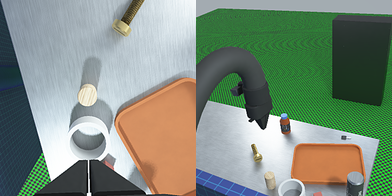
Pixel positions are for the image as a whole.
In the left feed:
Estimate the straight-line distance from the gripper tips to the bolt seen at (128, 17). 306 mm
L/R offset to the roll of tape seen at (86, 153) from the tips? Left 2 mm
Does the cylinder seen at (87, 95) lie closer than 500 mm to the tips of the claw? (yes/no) Yes
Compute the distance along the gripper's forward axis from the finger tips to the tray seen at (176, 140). 278 mm
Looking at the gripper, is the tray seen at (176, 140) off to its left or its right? Right
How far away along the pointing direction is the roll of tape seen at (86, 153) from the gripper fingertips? 269 mm
